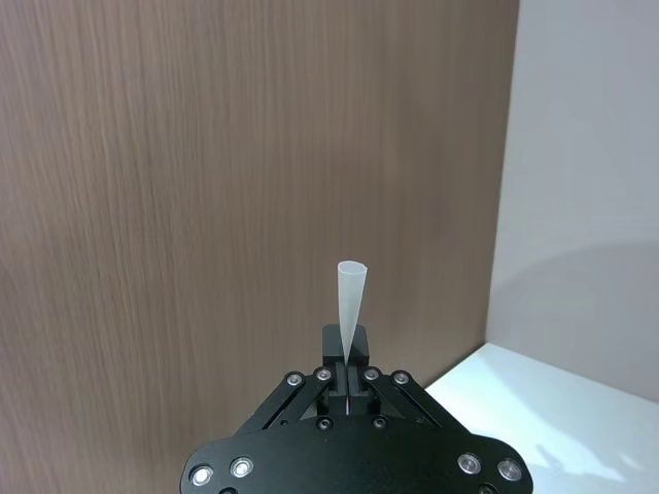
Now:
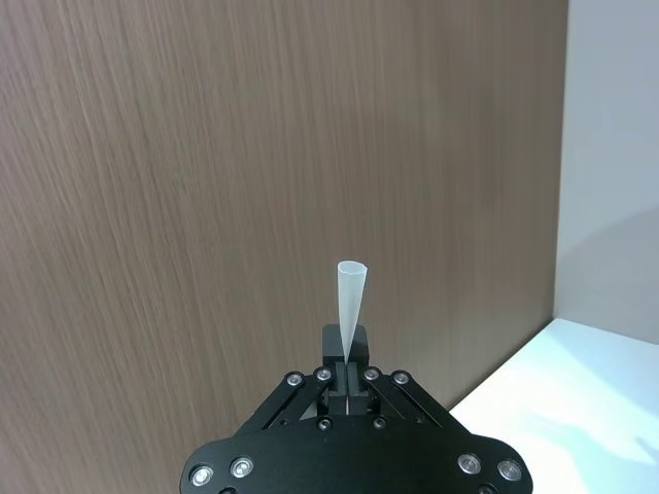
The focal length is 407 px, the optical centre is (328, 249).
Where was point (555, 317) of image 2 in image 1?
[486, 342]
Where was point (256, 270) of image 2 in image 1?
[229, 276]
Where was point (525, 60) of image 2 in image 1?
[471, 117]
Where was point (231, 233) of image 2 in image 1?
[211, 242]
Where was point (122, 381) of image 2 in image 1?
[104, 363]
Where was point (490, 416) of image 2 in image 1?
hidden
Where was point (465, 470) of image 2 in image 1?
on the gripper
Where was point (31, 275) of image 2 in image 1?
[41, 264]
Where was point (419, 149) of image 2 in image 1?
[376, 185]
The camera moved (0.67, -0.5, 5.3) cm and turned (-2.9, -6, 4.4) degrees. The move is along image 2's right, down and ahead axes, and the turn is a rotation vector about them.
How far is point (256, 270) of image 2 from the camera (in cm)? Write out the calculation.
Same point in image 1: (229, 276)
Lens distortion: small
With the camera's turn undone = (229, 276) rotated by (2.9, 6, -4.4) degrees = (275, 261)
Shift in x = 275 − 256 = 19 px
Pixels from centre = 275 − 328 = -53 px
Depth = (focal length × move right − pixels from centre × move ahead) ÷ shift = (407 × 0.67 − (-53) × 5.3) ÷ 19 = (272.69 − (-280.9)) ÷ 19 = 553.59 ÷ 19 = 29.1 cm
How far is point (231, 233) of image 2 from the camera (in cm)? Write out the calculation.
Same point in image 1: (211, 242)
Lens distortion: small
With the camera's turn undone = (211, 242) rotated by (2.9, 6, -4.4) degrees = (255, 229)
Shift in x = 255 − 231 = 24 px
Pixels from centre = 255 − 328 = -73 px
Depth = (focal length × move right − pixels from centre × move ahead) ÷ shift = (407 × 0.67 − (-73) × 5.3) ÷ 24 = (272.69 − (-386.9)) ÷ 24 = 659.59 ÷ 24 = 27.5 cm
